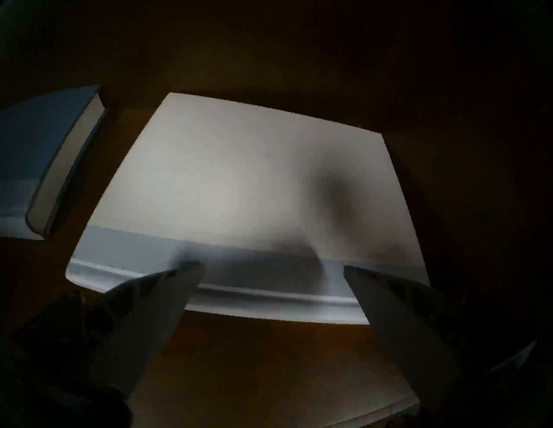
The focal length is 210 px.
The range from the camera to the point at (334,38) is 17.3 centimetres.
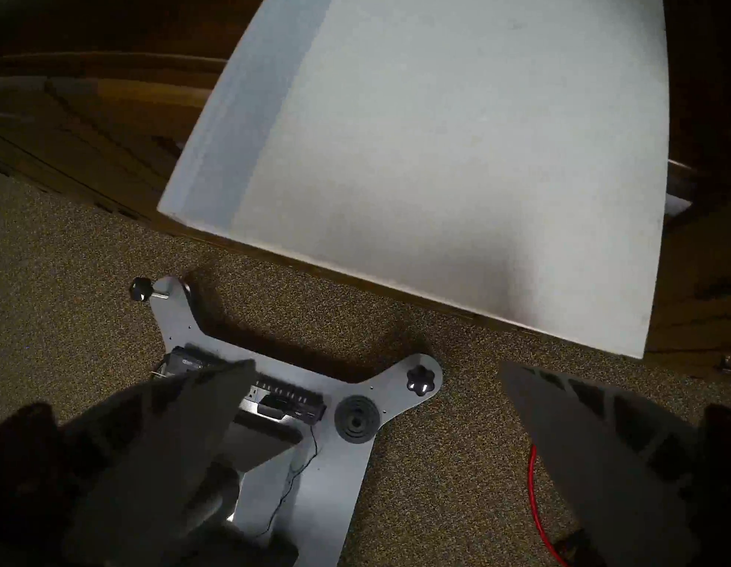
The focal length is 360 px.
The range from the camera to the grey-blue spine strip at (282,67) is 15.0 centimetres.
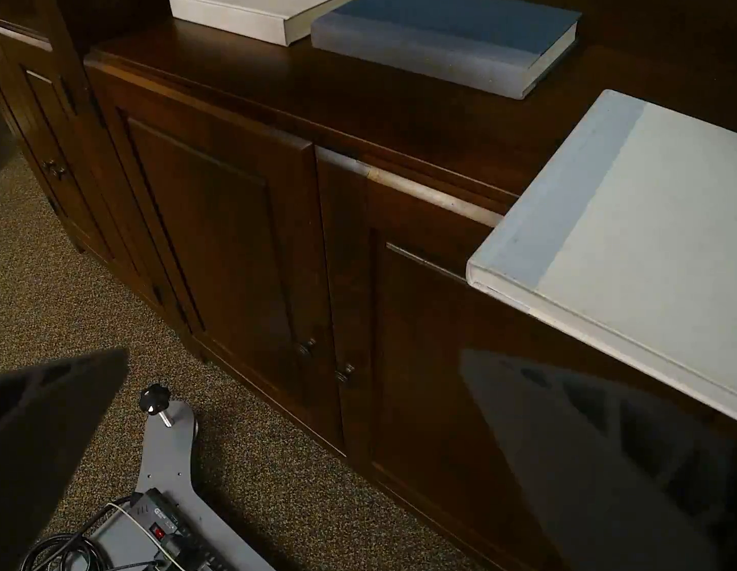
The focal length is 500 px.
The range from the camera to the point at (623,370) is 36.7 centimetres.
